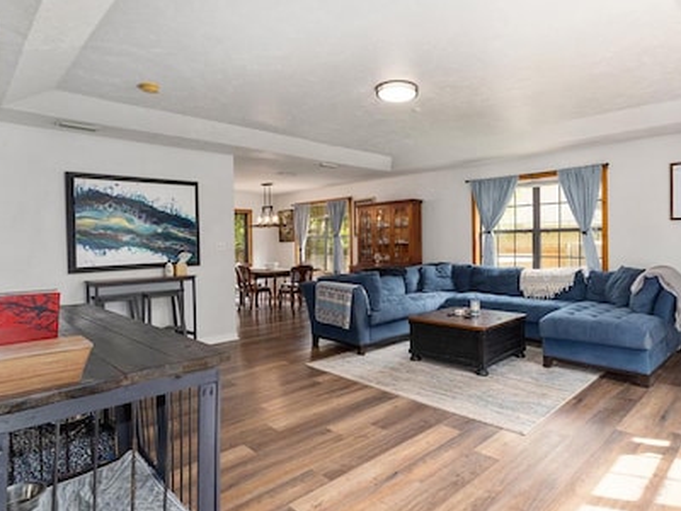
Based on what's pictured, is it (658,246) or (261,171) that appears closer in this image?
(658,246)

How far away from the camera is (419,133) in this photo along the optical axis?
17.2ft

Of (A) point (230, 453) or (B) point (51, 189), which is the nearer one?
(A) point (230, 453)

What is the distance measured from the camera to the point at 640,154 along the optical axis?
463cm

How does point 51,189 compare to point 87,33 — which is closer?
point 87,33

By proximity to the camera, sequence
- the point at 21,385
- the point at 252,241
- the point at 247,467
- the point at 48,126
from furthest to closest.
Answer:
the point at 252,241 > the point at 48,126 > the point at 247,467 > the point at 21,385

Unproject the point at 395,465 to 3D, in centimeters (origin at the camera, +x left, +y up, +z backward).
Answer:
(-32, -115, -247)

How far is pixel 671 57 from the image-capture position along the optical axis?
2.81 m

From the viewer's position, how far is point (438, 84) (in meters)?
3.48

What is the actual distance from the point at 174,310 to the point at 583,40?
469 cm

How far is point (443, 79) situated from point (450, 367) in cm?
258

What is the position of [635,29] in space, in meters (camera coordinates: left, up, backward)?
(-1.80, 1.37, -2.44)

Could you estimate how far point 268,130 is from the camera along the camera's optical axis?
521 cm

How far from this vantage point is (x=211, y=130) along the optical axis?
4.87 metres

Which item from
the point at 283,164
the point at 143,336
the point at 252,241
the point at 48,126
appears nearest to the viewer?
the point at 143,336

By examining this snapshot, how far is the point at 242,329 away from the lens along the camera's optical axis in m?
6.44

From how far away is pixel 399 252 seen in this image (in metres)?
7.36

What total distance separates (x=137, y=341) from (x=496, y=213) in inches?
209

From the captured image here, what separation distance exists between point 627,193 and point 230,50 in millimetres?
4481

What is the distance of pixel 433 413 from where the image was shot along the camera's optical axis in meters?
3.14

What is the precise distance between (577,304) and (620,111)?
207cm

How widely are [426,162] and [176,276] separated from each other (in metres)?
3.72

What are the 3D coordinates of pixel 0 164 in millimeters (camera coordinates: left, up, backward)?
(3002, 833, -4389)
